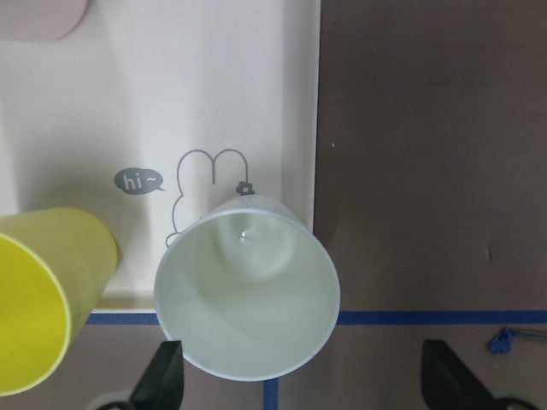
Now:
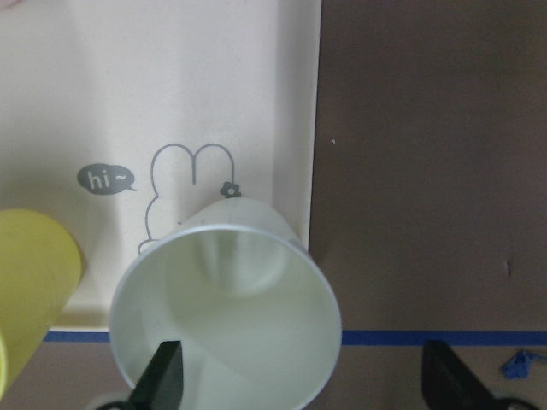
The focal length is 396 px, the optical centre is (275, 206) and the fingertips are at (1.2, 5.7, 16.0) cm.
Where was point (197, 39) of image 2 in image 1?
[216, 61]
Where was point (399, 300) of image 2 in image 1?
[394, 283]
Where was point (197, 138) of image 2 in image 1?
[216, 145]
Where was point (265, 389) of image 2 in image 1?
[278, 353]
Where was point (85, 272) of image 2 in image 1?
[119, 262]
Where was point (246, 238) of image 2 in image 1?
[259, 229]
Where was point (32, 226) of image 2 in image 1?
[77, 222]
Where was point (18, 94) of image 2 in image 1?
[65, 110]
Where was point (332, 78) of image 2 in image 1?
[331, 91]
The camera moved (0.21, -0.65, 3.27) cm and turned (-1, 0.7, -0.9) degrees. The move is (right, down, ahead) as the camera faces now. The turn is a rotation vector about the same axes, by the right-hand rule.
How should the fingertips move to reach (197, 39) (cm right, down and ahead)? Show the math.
Same point in image 1: (216, 61)
Lens distortion: small
With the camera's turn undone = (216, 61) rotated by (1, -0.7, 0.9) degrees = (213, 52)
Disparity in x = 213 - 197 = 16 px
Pixels from centre = 213 - 275 = -62 px
Depth = (focal length * move right - pixels from centre * move ahead) / disparity = (396 * 0.21 - (-62) * 3.27) / 16 = (83.16 - (-202.74)) / 16 = 285.9 / 16 = 17.9 cm
Right of the camera = (x - centre x) * depth / focal length = (197 - 275) * 17.9 / 396 = -3.5 cm
Down from the camera = (y - centre y) * depth / focal length = (39 - 206) * 17.9 / 396 = -7.5 cm
Offset = (right, down, depth) - fingertips = (-3.5, -7.5, 17.9) - (1.2, 5.7, 16.0) = (-4.7, -13.2, 1.9) cm
Is that point where the fingertips would close? no
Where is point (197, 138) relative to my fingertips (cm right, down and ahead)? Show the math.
Same point in image 1: (216, 145)
Lens distortion: small
With the camera's turn undone = (216, 145) rotated by (1, -0.7, 0.9) degrees = (212, 137)
Disparity in x = 212 - 197 = 15 px
Pixels from centre = 212 - 275 = -63 px
Depth = (focal length * move right - pixels from centre * move ahead) / disparity = (396 * 0.21 - (-63) * 3.27) / 15 = (83.16 - (-206.01)) / 15 = 289.17 / 15 = 19.3 cm
Right of the camera = (x - centre x) * depth / focal length = (197 - 275) * 19.3 / 396 = -3.8 cm
Down from the camera = (y - centre y) * depth / focal length = (138 - 206) * 19.3 / 396 = -3.3 cm
Offset = (right, down, depth) - fingertips = (-3.8, -3.3, 19.3) - (1.2, 5.7, 16.0) = (-5.0, -9.0, 3.3) cm
Is that point where the fingertips would close? no
